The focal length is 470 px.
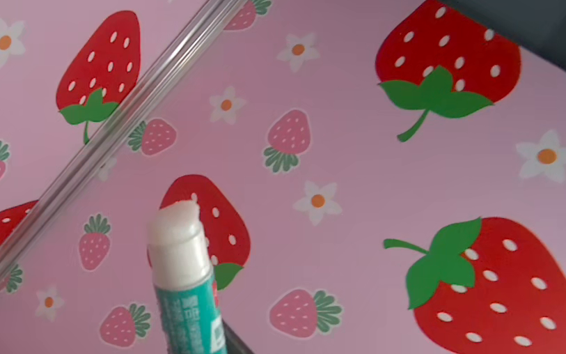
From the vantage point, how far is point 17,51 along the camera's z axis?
555 millimetres

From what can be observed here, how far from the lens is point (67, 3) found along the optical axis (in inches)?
22.92

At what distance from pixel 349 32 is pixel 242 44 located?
15.8 centimetres

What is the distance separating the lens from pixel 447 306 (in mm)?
679

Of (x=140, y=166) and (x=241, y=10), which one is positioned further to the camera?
(x=241, y=10)

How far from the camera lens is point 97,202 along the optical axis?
2.505ft

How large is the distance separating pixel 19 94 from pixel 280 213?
0.413 m

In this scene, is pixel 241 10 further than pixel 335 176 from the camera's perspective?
Yes

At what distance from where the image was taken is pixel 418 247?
2.299 ft

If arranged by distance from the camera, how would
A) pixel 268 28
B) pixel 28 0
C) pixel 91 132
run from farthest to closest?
pixel 268 28 > pixel 91 132 > pixel 28 0

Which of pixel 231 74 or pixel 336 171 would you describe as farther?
pixel 231 74

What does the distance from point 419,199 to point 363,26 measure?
256 millimetres

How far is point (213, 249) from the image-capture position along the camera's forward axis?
723 millimetres

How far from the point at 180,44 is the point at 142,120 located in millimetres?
133

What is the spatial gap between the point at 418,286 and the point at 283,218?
0.187 metres

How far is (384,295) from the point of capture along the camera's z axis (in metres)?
0.688

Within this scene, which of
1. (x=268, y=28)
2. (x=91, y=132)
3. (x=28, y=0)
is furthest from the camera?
(x=268, y=28)

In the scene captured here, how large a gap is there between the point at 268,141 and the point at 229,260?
0.181 m

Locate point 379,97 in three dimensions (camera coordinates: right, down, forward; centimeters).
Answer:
(12.1, -10.0, 76.3)

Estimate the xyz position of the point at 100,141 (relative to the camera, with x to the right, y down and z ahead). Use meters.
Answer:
(-0.311, -0.062, 0.771)

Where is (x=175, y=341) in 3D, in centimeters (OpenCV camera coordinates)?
(-3.7, 5.5, 16.1)

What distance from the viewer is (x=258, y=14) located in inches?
32.42

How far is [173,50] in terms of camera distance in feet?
2.618
